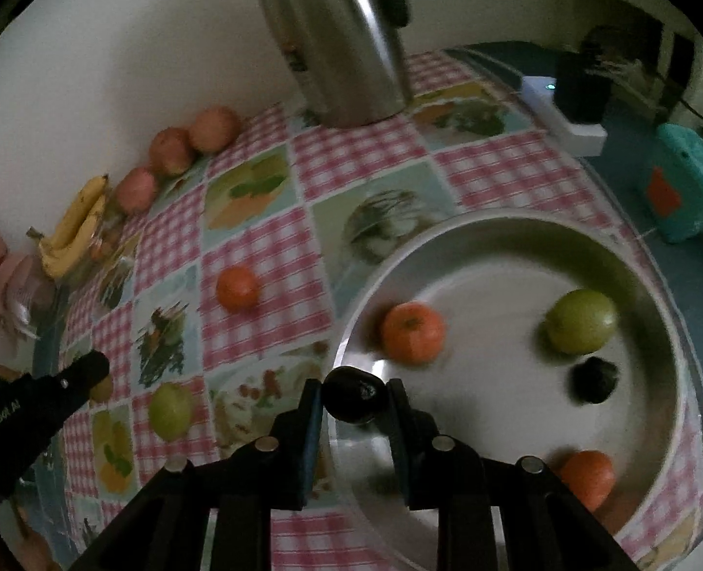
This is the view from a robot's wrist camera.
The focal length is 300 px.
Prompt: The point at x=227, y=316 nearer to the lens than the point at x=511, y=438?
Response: Nope

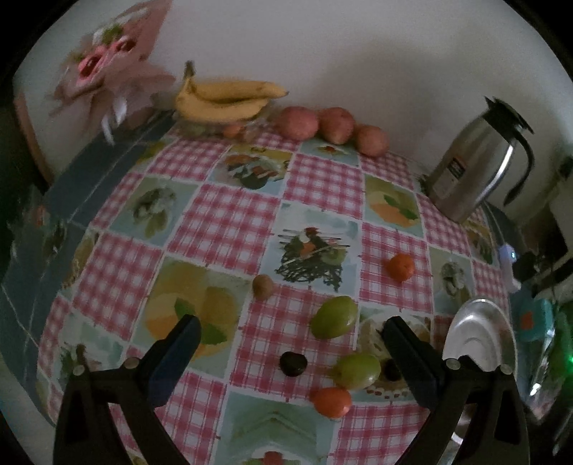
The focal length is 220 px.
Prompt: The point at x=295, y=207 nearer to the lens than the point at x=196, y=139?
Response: Yep

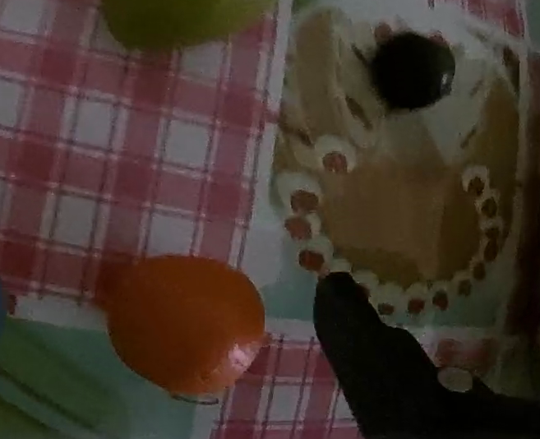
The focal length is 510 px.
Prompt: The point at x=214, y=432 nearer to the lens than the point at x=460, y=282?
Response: Yep

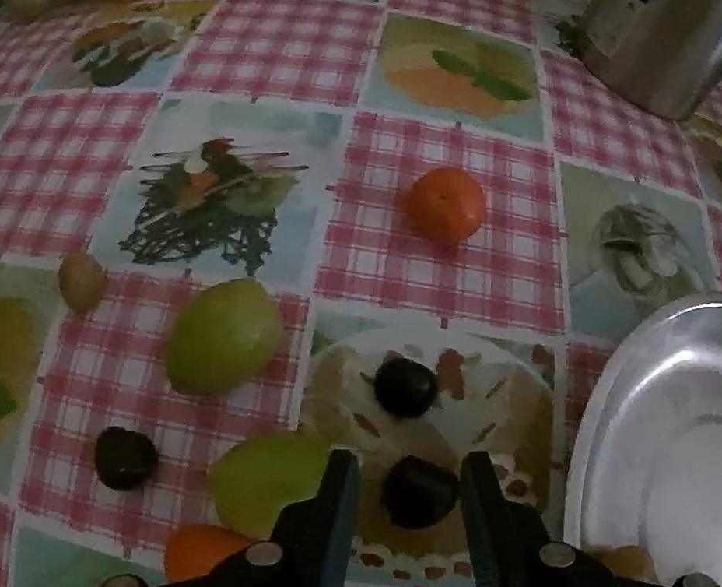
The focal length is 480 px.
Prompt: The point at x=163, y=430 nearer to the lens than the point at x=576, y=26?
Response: Yep

